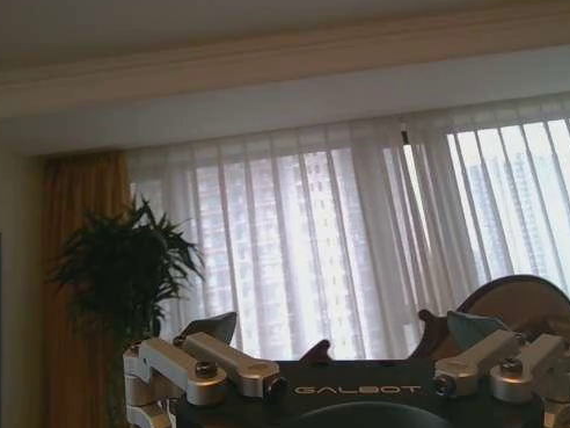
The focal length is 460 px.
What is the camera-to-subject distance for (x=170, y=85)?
2.398 meters

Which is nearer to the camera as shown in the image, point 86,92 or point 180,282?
point 86,92

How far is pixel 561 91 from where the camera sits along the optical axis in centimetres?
296.5

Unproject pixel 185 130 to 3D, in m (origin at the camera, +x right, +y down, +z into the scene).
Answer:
(-0.616, -0.524, 2.918)

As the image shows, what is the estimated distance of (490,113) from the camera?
3.248 m

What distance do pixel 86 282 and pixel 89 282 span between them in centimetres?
27.2

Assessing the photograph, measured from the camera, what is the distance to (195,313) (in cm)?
292.1

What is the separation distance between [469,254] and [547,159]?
2.997ft

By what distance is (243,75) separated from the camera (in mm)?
2386

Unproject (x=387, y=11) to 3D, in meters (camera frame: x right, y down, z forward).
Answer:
(0.521, -1.031, 2.283)

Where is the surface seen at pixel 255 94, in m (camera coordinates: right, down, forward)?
(-0.158, -0.650, 2.506)

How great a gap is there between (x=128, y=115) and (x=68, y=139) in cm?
48.6

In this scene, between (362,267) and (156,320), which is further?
(362,267)

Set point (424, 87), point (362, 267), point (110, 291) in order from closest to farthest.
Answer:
point (110, 291)
point (424, 87)
point (362, 267)

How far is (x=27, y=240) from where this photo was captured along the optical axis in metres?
2.856

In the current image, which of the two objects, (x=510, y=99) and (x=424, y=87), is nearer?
(x=424, y=87)

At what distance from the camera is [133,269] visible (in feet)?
7.445

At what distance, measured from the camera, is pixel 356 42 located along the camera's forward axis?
2.386 m

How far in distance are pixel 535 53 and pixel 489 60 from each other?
25.0cm

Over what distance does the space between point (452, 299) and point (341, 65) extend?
165.2 centimetres

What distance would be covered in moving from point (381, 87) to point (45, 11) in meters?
1.686

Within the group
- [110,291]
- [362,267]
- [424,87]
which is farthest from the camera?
[362,267]

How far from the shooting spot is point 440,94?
9.217 feet
